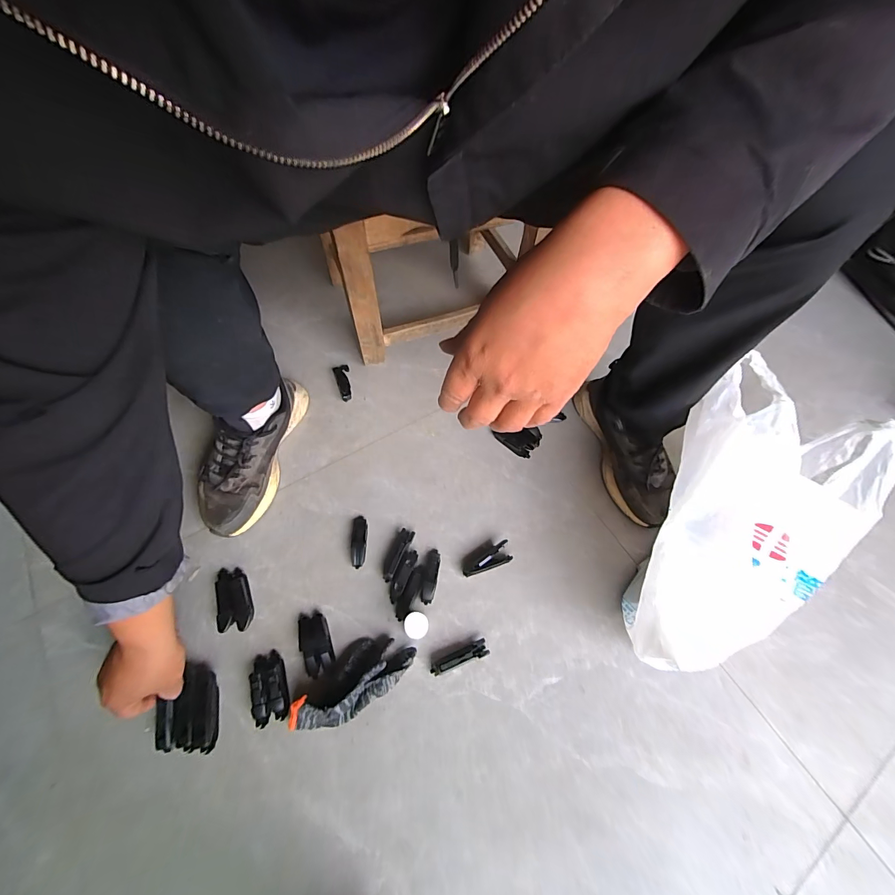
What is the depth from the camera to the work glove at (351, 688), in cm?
49.8
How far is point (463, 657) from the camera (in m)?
0.529
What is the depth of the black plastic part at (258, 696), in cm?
50.0
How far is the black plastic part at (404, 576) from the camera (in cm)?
57.9
